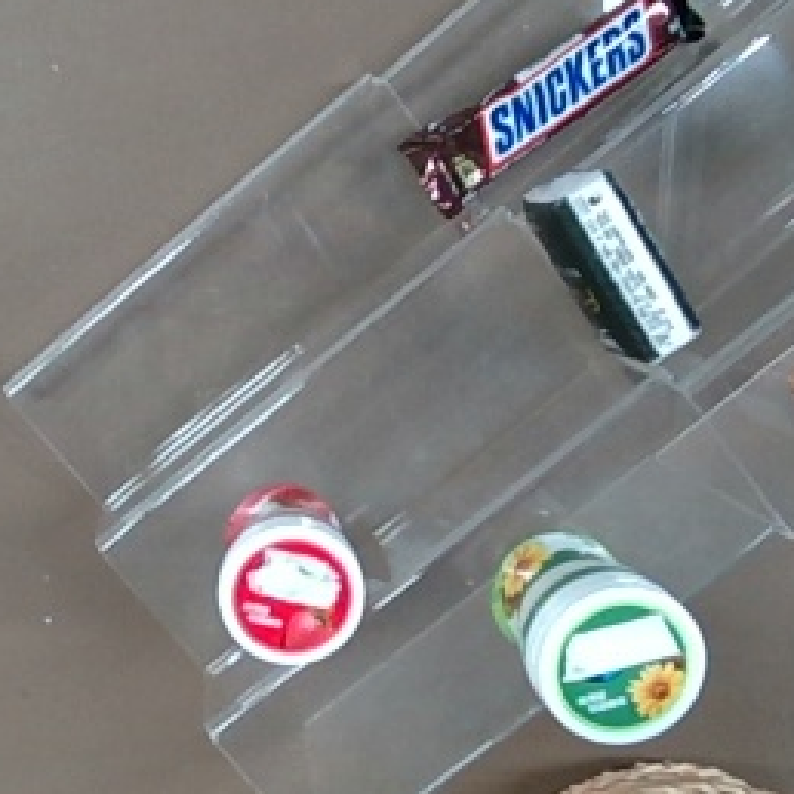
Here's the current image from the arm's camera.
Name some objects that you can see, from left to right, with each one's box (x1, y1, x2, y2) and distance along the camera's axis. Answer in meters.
white red-lidded cup: [215, 486, 366, 665]; 0.397 m
small black box: [523, 172, 699, 363]; 0.430 m

